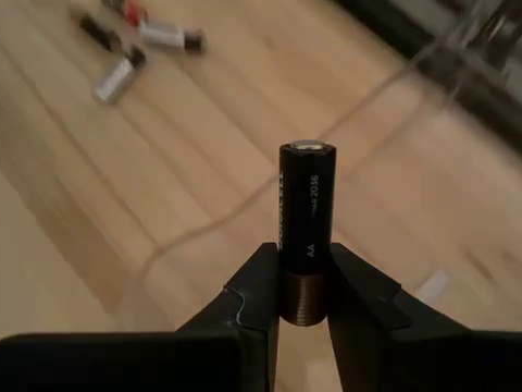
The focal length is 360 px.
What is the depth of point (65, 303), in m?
0.216
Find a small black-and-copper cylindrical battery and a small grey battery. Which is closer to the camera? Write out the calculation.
Small black-and-copper cylindrical battery: at (307, 156), depth: about 8.3 cm
Small grey battery: at (121, 76), depth: about 26.2 cm
Depths: 8.3 < 26.2
Closer to the camera: small black-and-copper cylindrical battery
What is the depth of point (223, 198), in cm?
23.4
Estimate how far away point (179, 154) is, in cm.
24.4
